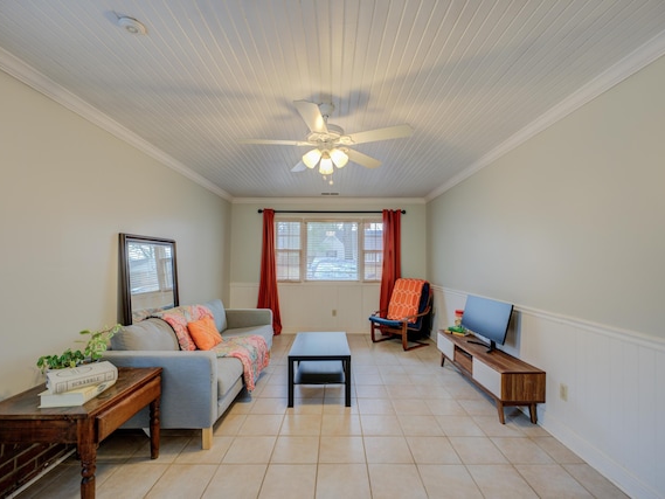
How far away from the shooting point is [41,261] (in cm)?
195

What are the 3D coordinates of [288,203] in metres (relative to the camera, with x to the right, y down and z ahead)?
(-0.80, -0.83, 5.42)

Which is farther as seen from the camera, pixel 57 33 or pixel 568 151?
pixel 568 151

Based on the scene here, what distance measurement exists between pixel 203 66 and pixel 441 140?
6.92 feet

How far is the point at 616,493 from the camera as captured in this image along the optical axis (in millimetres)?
1661

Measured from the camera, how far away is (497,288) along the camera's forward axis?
3.01 m

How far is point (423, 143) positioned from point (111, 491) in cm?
348

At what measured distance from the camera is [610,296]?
5.86ft

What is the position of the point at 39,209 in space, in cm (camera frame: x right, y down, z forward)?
(-187, -25, 193)

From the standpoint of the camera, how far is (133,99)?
7.15ft

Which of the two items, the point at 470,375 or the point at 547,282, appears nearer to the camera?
the point at 547,282

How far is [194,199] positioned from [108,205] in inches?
61.8

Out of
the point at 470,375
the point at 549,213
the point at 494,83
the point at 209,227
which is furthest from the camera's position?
the point at 209,227

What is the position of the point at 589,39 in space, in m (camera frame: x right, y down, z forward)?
(1.34, -1.09, 1.49)

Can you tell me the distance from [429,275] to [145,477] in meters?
4.56

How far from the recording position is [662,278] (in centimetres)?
151

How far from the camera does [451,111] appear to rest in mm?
2282

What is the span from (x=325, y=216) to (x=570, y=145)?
3824mm

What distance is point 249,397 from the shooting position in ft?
9.51

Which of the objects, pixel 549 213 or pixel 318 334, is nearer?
pixel 549 213

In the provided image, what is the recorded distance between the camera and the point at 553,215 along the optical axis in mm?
2260

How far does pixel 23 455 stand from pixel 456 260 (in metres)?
4.35

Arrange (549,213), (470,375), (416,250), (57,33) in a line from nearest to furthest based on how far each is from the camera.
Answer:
(57,33) < (549,213) < (470,375) < (416,250)
